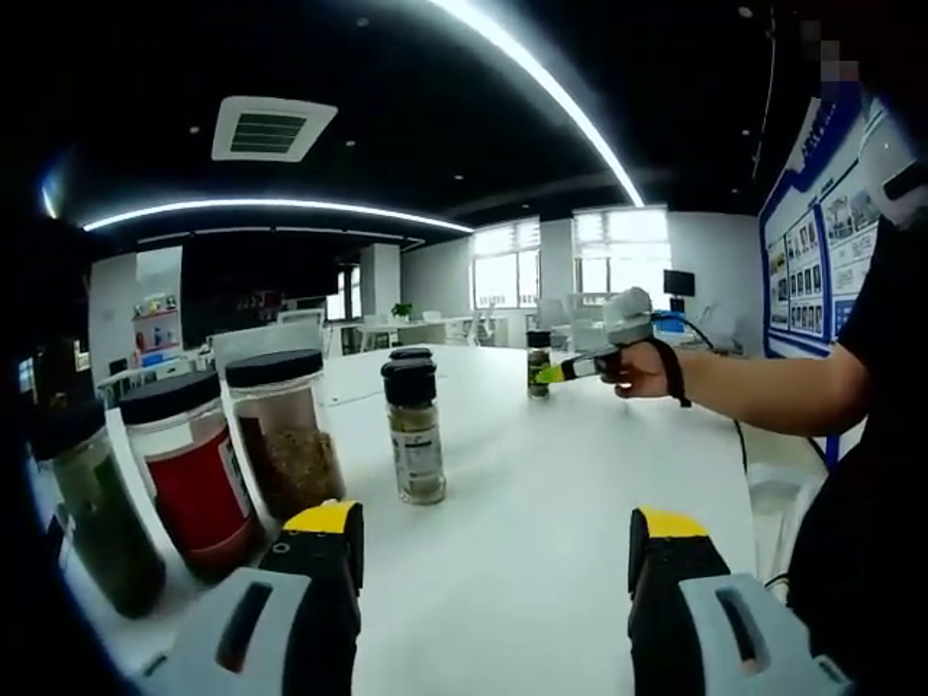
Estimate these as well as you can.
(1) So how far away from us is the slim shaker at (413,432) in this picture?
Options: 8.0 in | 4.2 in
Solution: 8.0 in
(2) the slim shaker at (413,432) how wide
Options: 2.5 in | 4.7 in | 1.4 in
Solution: 1.4 in
